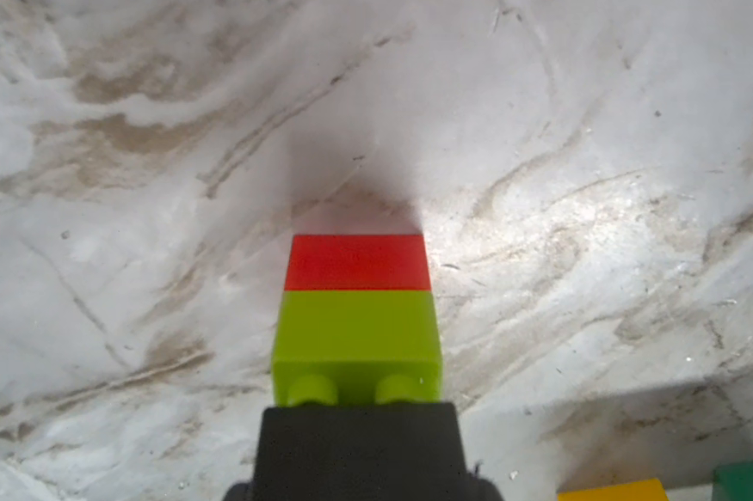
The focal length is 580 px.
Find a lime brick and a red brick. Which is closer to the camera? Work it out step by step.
Lime brick: pixel (359, 342), depth ≈ 10.9 cm
Red brick: pixel (359, 260), depth ≈ 13.1 cm
Compare the depths: 10.9 < 13.1
Closer: lime brick
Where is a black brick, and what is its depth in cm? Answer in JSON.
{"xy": [359, 454], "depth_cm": 9.1}
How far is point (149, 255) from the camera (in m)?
0.144
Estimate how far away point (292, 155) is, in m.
0.131
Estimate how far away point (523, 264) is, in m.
0.143
